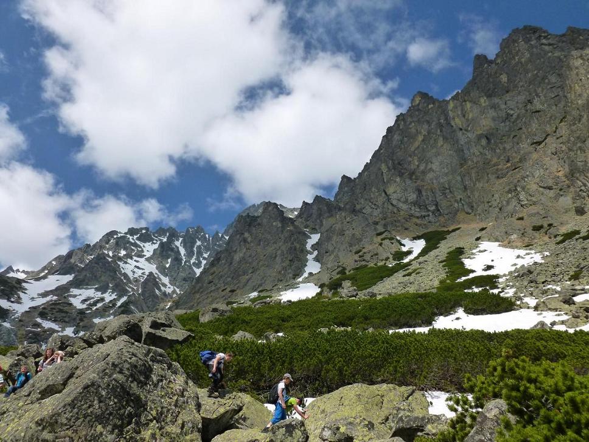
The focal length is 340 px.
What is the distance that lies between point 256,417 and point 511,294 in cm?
3026

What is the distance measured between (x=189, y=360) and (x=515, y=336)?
15.3 meters

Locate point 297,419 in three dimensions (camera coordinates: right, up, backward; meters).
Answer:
(0.07, -4.76, -8.07)

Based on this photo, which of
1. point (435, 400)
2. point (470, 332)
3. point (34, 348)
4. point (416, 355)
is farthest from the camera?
point (34, 348)

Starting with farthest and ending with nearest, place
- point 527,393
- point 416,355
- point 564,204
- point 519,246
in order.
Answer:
point 564,204 > point 519,246 > point 416,355 > point 527,393

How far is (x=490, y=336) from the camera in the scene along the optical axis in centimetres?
1655

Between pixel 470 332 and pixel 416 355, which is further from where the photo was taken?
pixel 470 332

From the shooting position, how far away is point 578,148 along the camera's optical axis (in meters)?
79.1

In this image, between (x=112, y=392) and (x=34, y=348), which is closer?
(x=112, y=392)

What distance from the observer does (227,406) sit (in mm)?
9508

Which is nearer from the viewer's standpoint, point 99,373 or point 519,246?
point 99,373

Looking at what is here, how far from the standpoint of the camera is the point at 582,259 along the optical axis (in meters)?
38.4

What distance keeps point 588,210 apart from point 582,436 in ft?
277

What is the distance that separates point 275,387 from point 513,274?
42.8m

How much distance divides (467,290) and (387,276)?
25.9 m

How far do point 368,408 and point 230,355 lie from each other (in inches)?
179

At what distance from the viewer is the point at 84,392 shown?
7.24 m

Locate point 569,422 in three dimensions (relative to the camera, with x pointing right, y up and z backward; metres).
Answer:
(3.77, -2.76, -4.61)

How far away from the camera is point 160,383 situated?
28.3ft

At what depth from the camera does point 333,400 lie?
1059 cm

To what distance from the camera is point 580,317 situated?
20516mm

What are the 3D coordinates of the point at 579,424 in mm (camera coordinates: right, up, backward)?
(3778, -2690, -4461)

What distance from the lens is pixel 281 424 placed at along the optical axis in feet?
26.2
